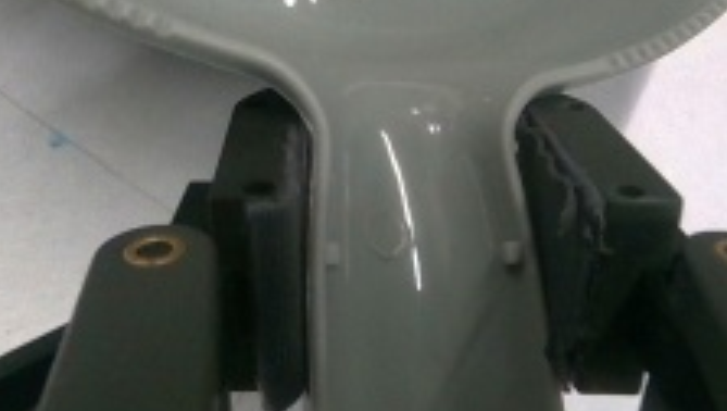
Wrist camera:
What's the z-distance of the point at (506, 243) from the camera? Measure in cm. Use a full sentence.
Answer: Looking through the camera, the point at (506, 243) is about 9cm away.
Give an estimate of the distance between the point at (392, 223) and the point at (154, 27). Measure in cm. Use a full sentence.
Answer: From the point at (392, 223) to the point at (154, 27) it is 4cm.
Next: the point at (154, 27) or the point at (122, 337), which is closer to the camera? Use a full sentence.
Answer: Depth-wise, of the point at (154, 27) and the point at (122, 337), the nearer is the point at (122, 337).
